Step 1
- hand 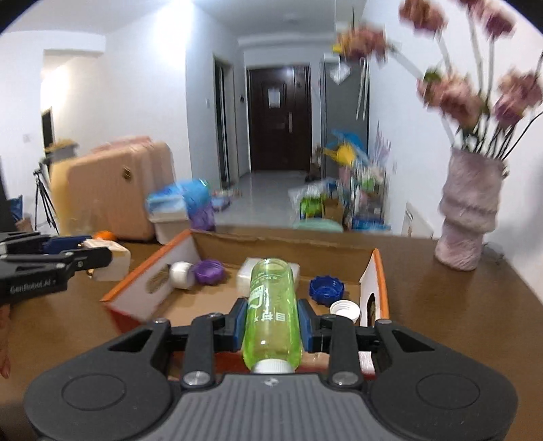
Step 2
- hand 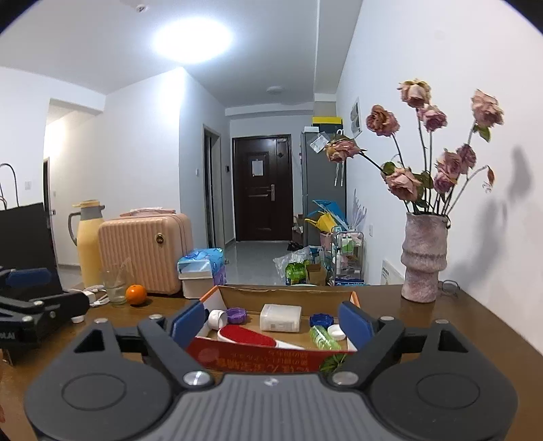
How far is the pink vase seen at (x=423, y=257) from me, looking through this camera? The z-distance from the camera to the pink vase seen at (x=423, y=257) is 0.562m.
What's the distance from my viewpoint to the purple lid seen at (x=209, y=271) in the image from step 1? Seen from the camera, the purple lid seen at (x=209, y=271) in the image from step 1 lies at a depth of 0.415m.
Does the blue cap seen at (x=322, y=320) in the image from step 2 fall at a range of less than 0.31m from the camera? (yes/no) no
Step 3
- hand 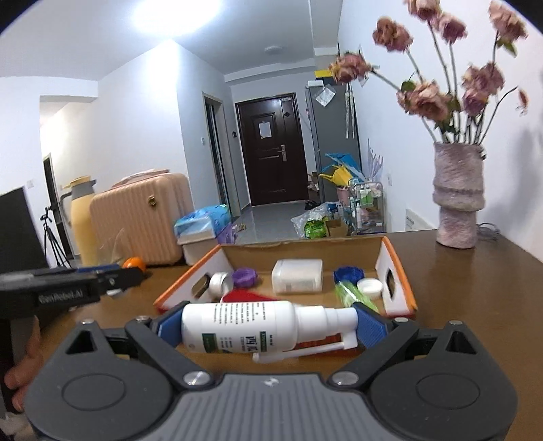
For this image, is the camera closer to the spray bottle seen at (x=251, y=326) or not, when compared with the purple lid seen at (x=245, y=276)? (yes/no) yes
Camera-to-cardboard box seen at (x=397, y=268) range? The distance from the camera to the cardboard box seen at (x=397, y=268) is 0.315m.
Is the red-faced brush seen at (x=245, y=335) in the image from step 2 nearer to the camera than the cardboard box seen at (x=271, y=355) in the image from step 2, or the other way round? Of the cardboard box seen at (x=271, y=355) in the image from step 2 and the red-faced brush seen at (x=245, y=335) in the image from step 2, nearest the camera position is the cardboard box.
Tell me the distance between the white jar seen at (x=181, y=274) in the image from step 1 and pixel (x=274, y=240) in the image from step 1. Measured in 3D, the distance from the white jar seen at (x=181, y=274) in the image from step 1 to pixel (x=274, y=240) in the image from step 1 is 0.158m.
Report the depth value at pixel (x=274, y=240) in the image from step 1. In camera coordinates, pixel (x=274, y=240) in the image from step 1 has a depth of 0.408m.
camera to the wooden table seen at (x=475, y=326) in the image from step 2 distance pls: The range from the camera to the wooden table seen at (x=475, y=326) in the image from step 2 is 0.434m.
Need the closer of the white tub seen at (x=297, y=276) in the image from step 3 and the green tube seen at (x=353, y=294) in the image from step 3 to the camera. Measured from the camera, the closer of the white tub seen at (x=297, y=276) in the image from step 3 and the green tube seen at (x=353, y=294) in the image from step 3 is the green tube.
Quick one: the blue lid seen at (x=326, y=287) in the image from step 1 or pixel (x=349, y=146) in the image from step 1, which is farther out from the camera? Comparing how far pixel (x=349, y=146) in the image from step 1 and the blue lid seen at (x=326, y=287) in the image from step 1 are from the camera, the farther is pixel (x=349, y=146) in the image from step 1.
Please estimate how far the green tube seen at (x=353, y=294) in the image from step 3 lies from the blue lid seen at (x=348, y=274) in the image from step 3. The real-world distance between the green tube seen at (x=353, y=294) in the image from step 3 and the blue lid seen at (x=348, y=274) in the image from step 3 is approximately 0.079m.
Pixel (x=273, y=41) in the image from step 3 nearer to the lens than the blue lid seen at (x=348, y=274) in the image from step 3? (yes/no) no
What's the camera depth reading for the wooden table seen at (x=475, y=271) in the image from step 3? The z-distance from the camera to the wooden table seen at (x=475, y=271) in the image from step 3 is 0.370m.
